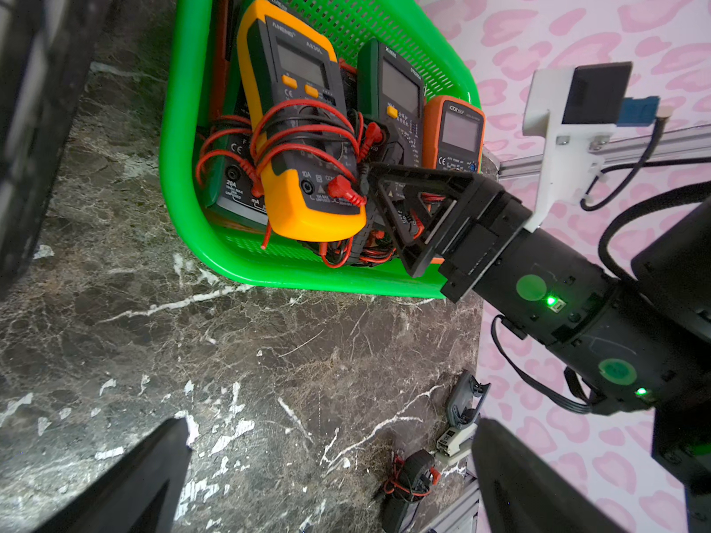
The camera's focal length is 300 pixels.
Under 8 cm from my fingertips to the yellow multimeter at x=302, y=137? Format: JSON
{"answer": false}
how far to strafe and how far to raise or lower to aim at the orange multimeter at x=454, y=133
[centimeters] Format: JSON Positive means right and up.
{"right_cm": 13.9, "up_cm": 6.1}
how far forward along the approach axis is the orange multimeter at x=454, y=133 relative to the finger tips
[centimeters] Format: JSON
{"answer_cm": 30.0}
